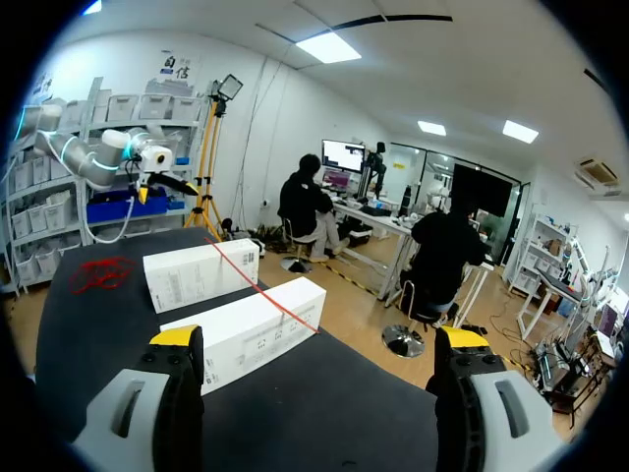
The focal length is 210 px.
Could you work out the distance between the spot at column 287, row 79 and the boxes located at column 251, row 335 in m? 3.35 m
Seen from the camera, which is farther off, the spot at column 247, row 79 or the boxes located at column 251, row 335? the spot at column 247, row 79
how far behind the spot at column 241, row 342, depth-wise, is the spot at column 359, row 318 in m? 1.40 m
